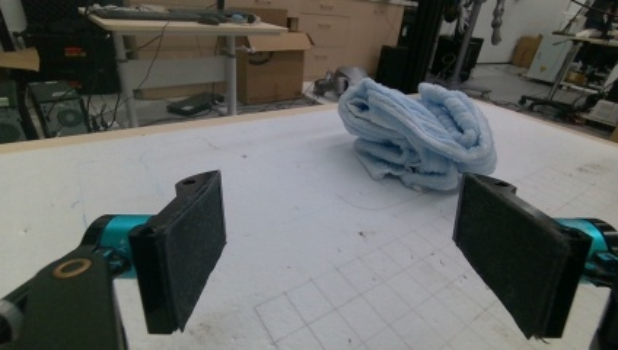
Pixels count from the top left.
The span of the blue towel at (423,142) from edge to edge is 13.8 cm.
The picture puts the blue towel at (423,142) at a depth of 28.5 cm.
